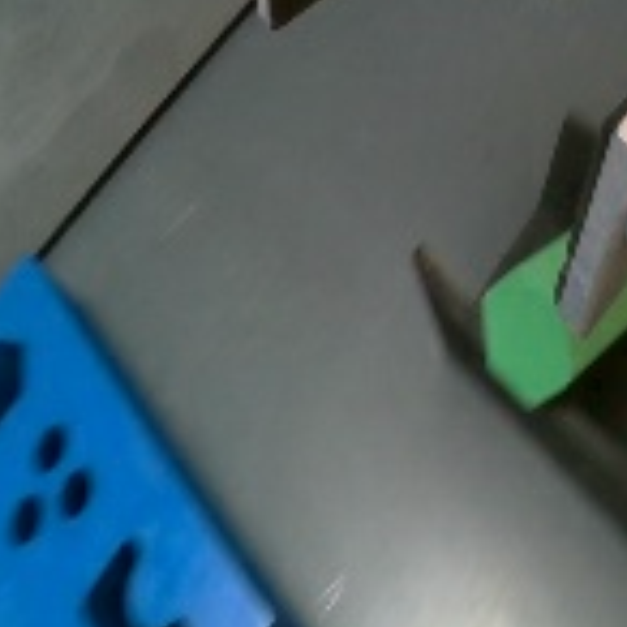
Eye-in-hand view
Input: Pixel (173,397) — depth?
Output: approx. 39.2 cm
Input: Which is the closer of the two, pixel (302,427) or pixel (53,148)?
Output: pixel (302,427)
Input: Distance, pixel (92,161) to pixel (53,148)?
Output: approx. 2.4 cm
Input: What's nearer the camera in this picture, pixel (208,496) or pixel (92,161)?
Output: pixel (208,496)
Input: In three-dimensional space, how far apart are pixel (49,45) and pixel (302,427)?
Output: approx. 26.1 cm
Input: What depth would a depth sensor at the camera report for pixel (212,79)?
Output: approx. 47.3 cm
Input: From where this photo was taken, how far away is pixel (49,45)?
Output: approx. 45.1 cm
